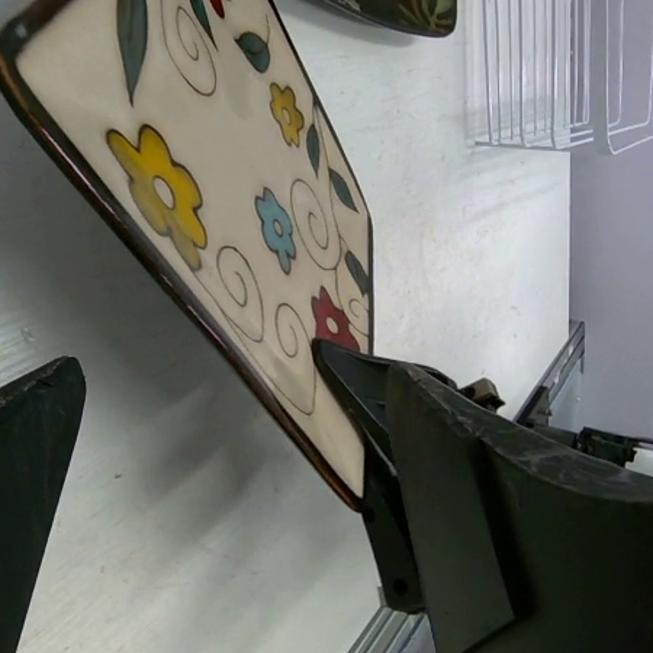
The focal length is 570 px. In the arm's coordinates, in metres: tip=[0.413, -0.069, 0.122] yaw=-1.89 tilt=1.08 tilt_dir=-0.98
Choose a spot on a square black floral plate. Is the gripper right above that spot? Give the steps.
Square black floral plate: pixel (151, 71)
Going straight down, the gripper lands at: (28, 332)
Gap right in the image ~ 0.009 m
Gap up in the image ~ 0.087 m
Image right, in the arm's axes = (cos(yaw), sin(yaw)) = (cos(-1.89), sin(-1.89)) = (-0.314, -0.949)
Image up, in the arm's axes = (-sin(yaw), cos(yaw)) = (0.949, -0.314)
Move = gap right * image right + gap up * image up = 0.009 * (-0.314, -0.949) + 0.087 * (0.949, -0.314) = (0.080, -0.036) m
New position = tip + move = (0.413, -0.069) + (0.080, -0.036) = (0.493, -0.105) m
Distance to move = sqrt(0.080**2 + (-0.036)**2) = 0.088 m
Lined up (within 0.02 m)? 0.088 >= 0.02, so no
